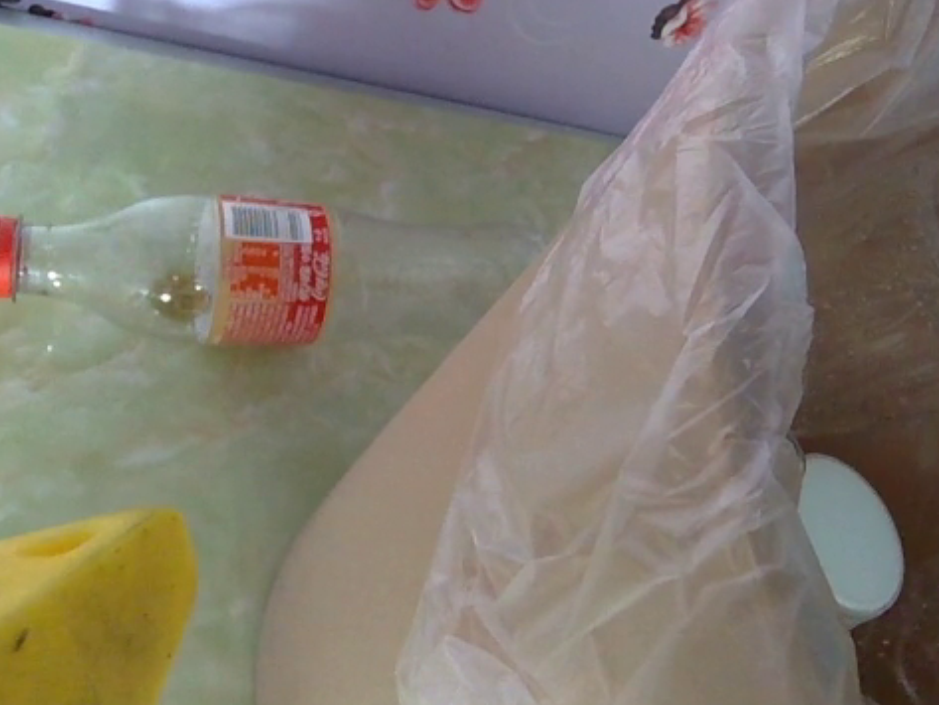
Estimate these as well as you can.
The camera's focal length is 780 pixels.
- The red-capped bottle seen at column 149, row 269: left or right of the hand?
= left
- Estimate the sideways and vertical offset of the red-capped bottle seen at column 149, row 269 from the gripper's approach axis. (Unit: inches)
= 6.8 left; 3.4 down
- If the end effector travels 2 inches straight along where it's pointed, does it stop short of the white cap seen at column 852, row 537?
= Yes
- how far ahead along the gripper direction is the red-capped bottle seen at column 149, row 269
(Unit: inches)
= 7.9
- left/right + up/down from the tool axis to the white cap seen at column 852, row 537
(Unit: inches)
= 2.6 right; 3.0 down
